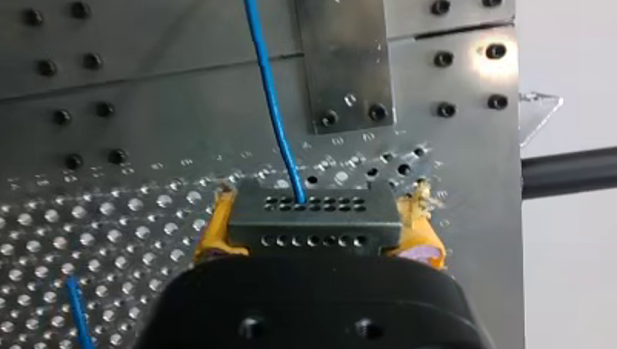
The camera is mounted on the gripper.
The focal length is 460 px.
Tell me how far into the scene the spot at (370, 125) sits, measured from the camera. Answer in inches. 11.4 in
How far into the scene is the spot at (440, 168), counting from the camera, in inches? 12.1 in
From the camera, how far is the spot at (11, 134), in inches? 12.2 in
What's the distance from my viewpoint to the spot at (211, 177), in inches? 12.1 in
